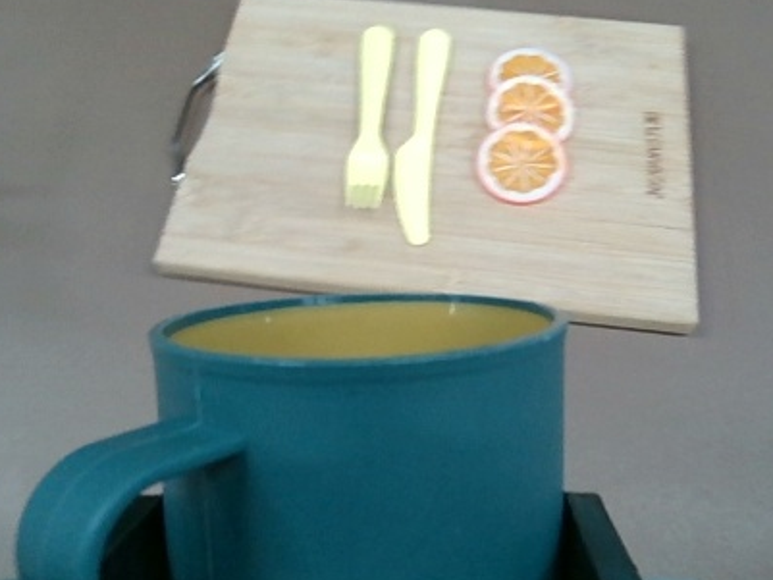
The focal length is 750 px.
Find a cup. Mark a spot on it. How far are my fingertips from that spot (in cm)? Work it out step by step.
Where the fingertips would meet: at (363, 543), depth ~ 16.4 cm
Cup: at (355, 449), depth ~ 10.6 cm
Ahead = object depth - fingertip depth = 10.6 - 16.4 = -5.8 cm
Right of the fingertips ~ 0.2 cm
Down from the fingertips ~ -3.5 cm
Straight-line distance = sqrt(ahead**2 + right**2 + down**2) = sqrt((-5.8)**2 + 0.2**2 + (-3.5)**2) = 6.8 cm
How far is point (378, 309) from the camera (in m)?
0.17
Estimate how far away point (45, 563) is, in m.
0.10
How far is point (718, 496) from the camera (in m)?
0.40
